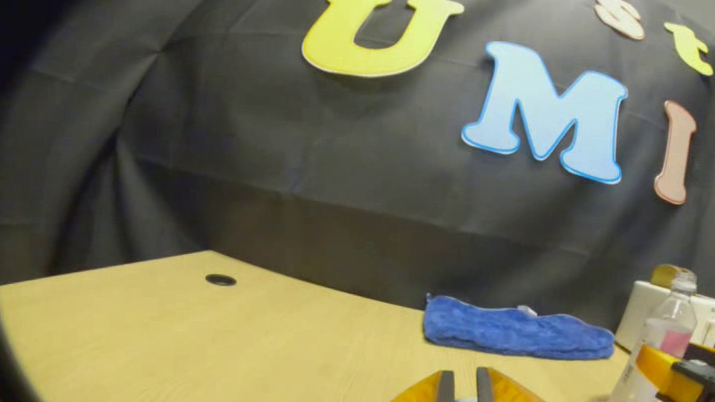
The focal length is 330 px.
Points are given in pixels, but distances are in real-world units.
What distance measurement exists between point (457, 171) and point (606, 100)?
1.504 feet

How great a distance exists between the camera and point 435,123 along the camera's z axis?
64.7 centimetres

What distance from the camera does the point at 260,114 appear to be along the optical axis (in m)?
0.715

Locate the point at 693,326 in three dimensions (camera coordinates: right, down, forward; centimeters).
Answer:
(30.5, 13.0, 15.0)

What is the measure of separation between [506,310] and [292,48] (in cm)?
84.6

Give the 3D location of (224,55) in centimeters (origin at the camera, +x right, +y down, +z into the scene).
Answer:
(-40.4, -45.4, 75.6)

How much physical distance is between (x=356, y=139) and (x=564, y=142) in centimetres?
46.0

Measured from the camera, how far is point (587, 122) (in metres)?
0.590

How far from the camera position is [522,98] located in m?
0.633

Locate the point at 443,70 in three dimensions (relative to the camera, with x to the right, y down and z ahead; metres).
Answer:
(0.172, -0.347, 0.667)

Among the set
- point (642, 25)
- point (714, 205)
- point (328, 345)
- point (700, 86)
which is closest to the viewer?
point (328, 345)

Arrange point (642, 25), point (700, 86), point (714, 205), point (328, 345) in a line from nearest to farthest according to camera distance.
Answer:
point (328, 345)
point (714, 205)
point (700, 86)
point (642, 25)

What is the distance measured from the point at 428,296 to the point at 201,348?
45.5cm

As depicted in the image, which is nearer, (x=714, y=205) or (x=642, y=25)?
(x=714, y=205)

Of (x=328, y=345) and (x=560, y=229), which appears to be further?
(x=560, y=229)

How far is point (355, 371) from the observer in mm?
313

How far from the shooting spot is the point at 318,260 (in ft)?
2.176

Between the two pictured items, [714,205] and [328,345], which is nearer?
[328,345]

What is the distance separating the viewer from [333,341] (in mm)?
391

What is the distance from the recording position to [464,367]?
0.347 metres

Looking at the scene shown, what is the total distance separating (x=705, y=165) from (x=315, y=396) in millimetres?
1065

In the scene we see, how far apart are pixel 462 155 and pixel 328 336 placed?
46.4 centimetres

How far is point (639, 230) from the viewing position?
1.697 feet
